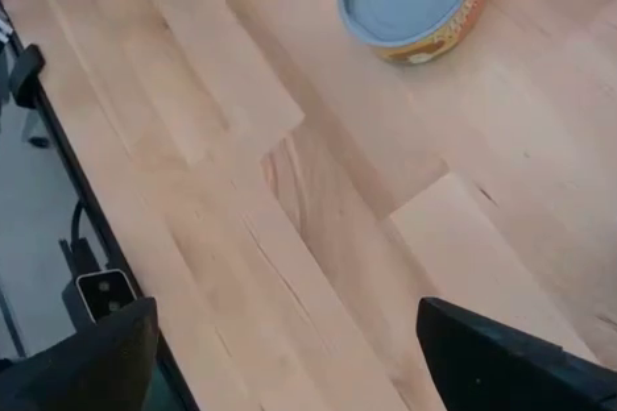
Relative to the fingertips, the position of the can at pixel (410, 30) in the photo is higher.
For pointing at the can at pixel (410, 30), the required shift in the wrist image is up.
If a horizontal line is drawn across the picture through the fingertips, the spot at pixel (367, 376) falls below it.
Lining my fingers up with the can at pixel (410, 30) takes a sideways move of 63 mm right.
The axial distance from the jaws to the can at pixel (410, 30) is 125 mm.
